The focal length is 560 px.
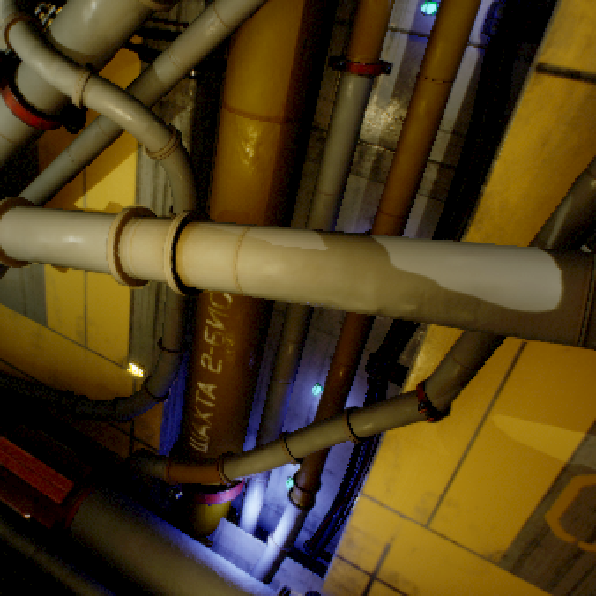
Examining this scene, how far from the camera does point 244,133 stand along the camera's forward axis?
4386 millimetres

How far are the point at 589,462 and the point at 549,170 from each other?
7.53ft

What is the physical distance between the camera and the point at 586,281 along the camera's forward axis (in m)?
3.02

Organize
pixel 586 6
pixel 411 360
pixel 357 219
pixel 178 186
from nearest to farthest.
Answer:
pixel 586 6
pixel 178 186
pixel 357 219
pixel 411 360

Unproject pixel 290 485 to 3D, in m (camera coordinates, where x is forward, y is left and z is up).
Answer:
(6.71, 0.13, -2.24)

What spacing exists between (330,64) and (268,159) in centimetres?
81

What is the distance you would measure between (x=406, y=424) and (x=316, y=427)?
2.84ft

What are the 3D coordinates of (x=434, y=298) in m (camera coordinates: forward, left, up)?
(3.29, -0.73, -0.01)

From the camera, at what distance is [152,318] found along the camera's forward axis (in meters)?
6.02

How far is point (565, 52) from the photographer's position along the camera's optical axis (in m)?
3.66

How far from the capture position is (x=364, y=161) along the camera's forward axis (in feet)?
16.0

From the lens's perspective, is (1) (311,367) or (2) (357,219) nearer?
(2) (357,219)

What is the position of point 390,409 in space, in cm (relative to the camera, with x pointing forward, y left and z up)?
(476, -72, -92)

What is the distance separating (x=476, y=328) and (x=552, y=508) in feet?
8.26

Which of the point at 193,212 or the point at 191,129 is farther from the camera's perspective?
the point at 191,129

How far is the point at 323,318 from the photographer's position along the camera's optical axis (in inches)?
223

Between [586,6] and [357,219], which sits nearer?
[586,6]

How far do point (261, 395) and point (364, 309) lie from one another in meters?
3.19

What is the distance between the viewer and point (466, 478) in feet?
17.1

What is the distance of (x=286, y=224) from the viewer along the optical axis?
4977mm

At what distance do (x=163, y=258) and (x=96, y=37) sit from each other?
1.77 m

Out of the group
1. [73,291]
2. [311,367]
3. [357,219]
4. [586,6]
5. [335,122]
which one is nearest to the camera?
[586,6]

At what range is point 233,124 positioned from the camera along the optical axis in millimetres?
4414
